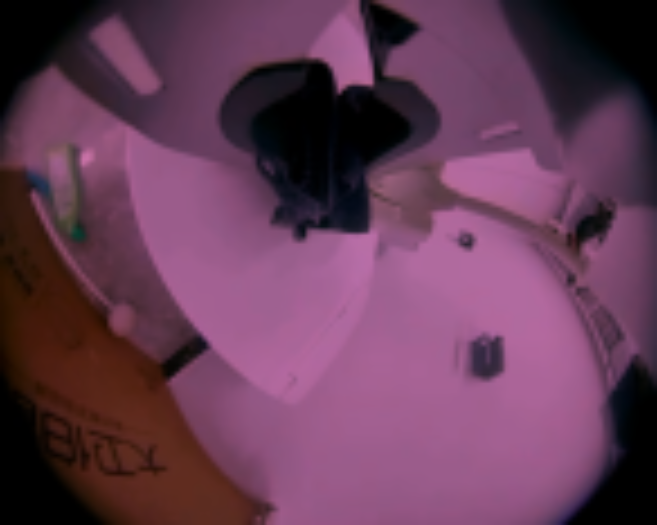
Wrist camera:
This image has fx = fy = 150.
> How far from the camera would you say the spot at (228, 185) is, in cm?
7.9 cm.
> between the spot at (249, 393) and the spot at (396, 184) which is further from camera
The spot at (249, 393).
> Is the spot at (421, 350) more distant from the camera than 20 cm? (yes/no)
Yes.
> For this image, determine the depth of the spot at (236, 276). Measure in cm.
10.4 cm.
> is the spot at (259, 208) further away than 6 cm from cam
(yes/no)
Yes.
